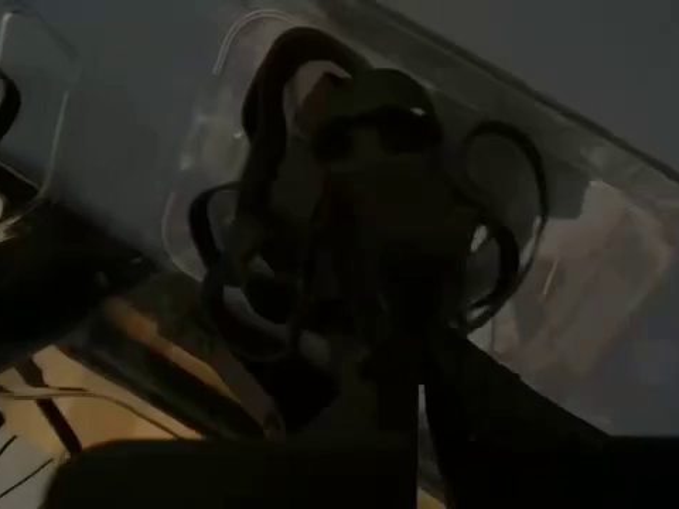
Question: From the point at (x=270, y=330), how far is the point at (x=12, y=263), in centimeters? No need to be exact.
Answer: 12 cm

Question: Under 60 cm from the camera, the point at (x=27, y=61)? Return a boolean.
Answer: true

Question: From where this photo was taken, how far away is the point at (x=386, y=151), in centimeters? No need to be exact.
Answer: 17 cm

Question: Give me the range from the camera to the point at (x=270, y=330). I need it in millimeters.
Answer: 229 mm

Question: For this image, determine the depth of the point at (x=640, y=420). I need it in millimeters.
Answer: 216 mm

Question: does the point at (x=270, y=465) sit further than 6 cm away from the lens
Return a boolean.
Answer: false

